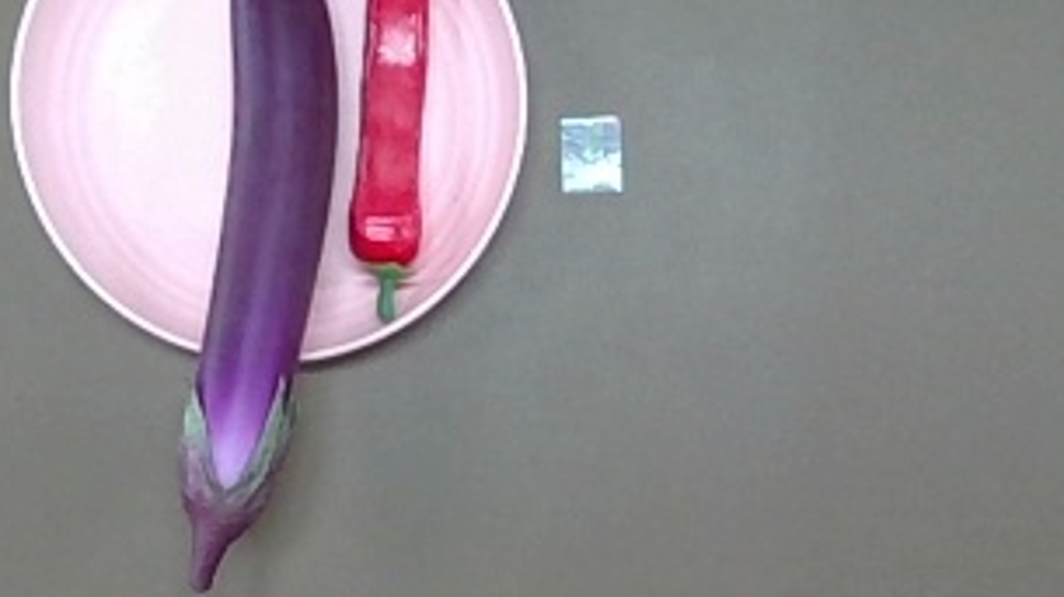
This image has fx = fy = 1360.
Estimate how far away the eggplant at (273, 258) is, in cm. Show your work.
True size ≈ 3.7 cm
Opposite edges: (219, 253), (320, 263)
Size in the image = √((320 - 219)² + (263 - 253)²) = 101 px
Distance from the camera = focal length × true size / size in the image = 1360 × 3.7 / 101 = 49.8 cm
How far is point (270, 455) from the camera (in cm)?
49.5
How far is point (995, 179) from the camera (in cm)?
54.7
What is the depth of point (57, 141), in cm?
53.0
